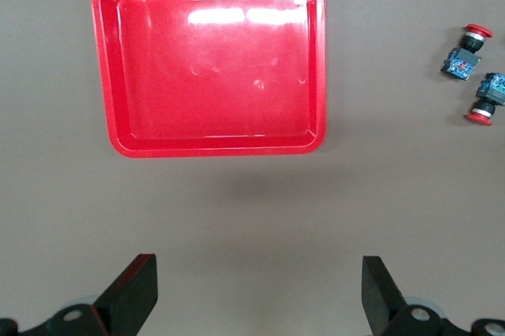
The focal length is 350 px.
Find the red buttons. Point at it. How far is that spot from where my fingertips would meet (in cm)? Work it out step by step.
Where the fingertips would meet: at (261, 263), depth ~ 16.4 cm
Red buttons: at (465, 56), depth ~ 51.0 cm
Ahead = object depth - fingertip depth = 51.0 - 16.4 = 34.6 cm
Right of the fingertips ~ 27.8 cm
Down from the fingertips ~ -17.3 cm
Straight-line distance = sqrt(ahead**2 + right**2 + down**2) = sqrt(34.6**2 + 27.8**2 + (-17.3)**2) = 47.6 cm
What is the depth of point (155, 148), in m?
0.541
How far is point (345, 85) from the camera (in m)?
0.546
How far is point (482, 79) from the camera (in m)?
0.546
